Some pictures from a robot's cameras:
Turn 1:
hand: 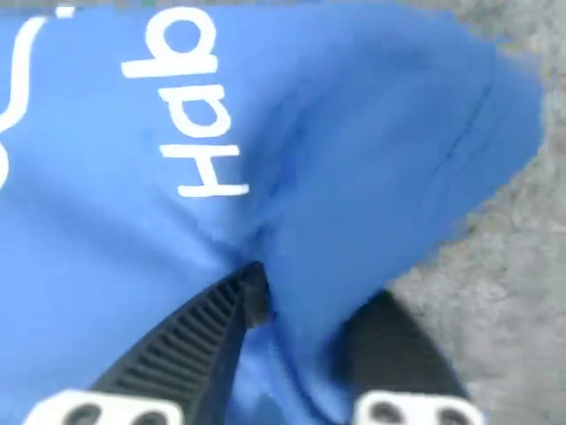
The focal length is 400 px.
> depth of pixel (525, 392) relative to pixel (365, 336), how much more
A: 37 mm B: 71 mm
A: 37 mm
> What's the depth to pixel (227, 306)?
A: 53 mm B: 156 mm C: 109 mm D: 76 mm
C: 109 mm
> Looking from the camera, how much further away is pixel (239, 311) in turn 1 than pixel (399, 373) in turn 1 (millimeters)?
27 mm
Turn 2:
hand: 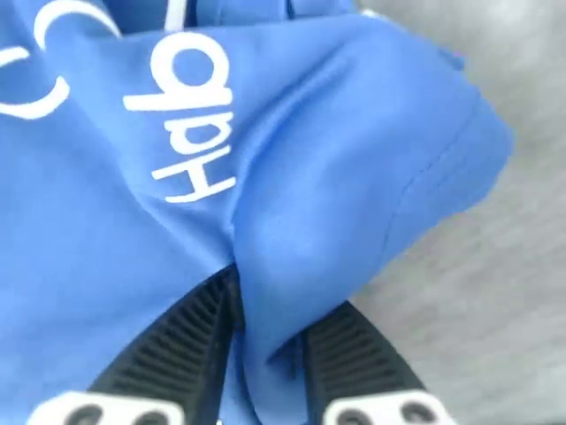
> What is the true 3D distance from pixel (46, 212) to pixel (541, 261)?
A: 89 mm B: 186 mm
B: 186 mm
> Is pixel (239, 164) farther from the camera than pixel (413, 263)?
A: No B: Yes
A: No
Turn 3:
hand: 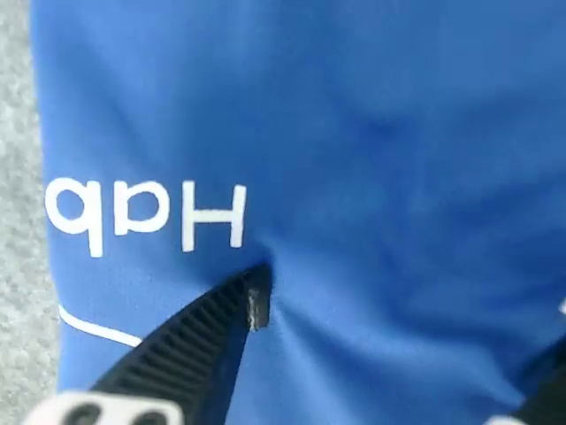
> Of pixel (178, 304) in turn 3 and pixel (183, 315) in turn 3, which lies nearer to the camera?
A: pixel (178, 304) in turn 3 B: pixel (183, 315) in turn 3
B: pixel (183, 315) in turn 3
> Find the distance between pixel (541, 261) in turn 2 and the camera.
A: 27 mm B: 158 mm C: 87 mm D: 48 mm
B: 158 mm
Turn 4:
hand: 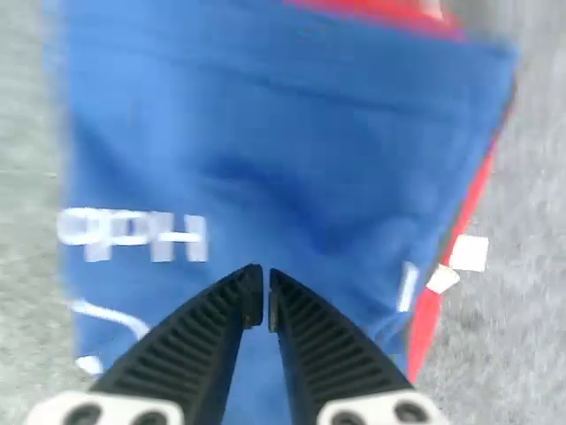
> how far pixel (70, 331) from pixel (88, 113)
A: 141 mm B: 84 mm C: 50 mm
A: 141 mm
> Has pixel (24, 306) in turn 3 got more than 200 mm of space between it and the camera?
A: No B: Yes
A: No
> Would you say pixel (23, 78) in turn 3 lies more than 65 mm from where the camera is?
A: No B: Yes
B: Yes
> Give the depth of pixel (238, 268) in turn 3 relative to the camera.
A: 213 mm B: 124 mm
B: 124 mm
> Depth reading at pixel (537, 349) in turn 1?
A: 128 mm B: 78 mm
A: 128 mm
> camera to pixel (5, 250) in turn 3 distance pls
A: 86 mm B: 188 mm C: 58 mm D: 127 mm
D: 127 mm
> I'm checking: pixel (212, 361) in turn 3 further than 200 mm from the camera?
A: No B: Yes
A: No
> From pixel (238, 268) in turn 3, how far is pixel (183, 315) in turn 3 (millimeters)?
26 mm
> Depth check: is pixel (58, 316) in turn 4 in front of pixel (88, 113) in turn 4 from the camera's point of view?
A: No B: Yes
A: No
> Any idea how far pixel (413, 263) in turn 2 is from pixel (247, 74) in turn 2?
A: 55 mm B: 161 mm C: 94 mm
C: 94 mm
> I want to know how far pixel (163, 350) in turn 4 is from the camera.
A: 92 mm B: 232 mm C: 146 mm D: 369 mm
A: 92 mm
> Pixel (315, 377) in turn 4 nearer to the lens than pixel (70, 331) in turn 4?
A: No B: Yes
B: Yes
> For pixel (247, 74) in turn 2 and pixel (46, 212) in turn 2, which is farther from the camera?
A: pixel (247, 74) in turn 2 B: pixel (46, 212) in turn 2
B: pixel (46, 212) in turn 2
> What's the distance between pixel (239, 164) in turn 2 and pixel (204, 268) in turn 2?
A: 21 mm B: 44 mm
B: 44 mm
